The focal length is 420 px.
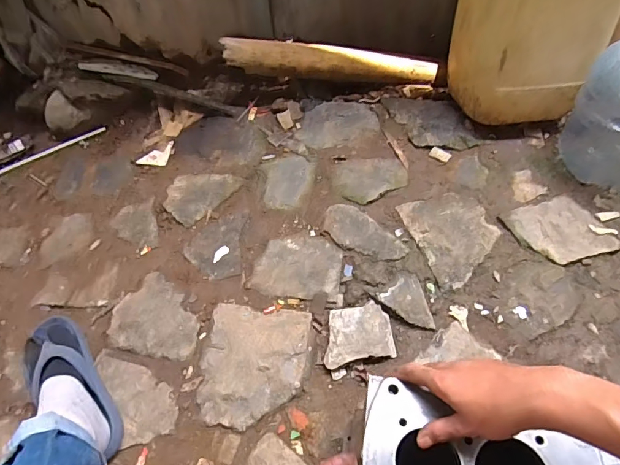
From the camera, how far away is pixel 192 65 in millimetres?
1134

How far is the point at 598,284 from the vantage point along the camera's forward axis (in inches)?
30.89

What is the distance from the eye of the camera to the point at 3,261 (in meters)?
0.857

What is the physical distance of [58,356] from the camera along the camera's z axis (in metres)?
0.655

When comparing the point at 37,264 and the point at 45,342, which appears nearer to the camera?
the point at 45,342

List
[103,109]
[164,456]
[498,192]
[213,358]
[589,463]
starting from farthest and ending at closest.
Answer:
[103,109] > [498,192] > [213,358] > [164,456] > [589,463]

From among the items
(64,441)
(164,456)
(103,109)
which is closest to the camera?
(64,441)

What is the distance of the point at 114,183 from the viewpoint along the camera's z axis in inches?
37.85

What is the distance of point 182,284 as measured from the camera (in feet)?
2.652

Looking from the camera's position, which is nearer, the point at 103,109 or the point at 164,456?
the point at 164,456

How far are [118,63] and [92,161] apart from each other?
0.269 m

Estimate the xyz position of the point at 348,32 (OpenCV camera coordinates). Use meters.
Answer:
(0.099, -0.518, 1.102)

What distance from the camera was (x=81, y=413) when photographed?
592 mm

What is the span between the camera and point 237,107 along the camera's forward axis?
1.071 meters

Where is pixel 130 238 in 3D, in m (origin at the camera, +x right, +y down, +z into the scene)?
(-0.367, 0.012, 0.871)

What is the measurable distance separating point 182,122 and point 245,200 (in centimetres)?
30.7

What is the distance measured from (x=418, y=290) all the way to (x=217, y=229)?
16.49 inches

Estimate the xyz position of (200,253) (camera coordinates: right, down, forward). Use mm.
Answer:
(-217, 41, 845)

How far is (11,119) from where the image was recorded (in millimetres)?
1078

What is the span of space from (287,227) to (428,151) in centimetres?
38.7

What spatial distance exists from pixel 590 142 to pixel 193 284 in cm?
85.1

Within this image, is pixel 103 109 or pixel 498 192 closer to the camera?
pixel 498 192

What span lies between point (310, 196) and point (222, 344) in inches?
14.33
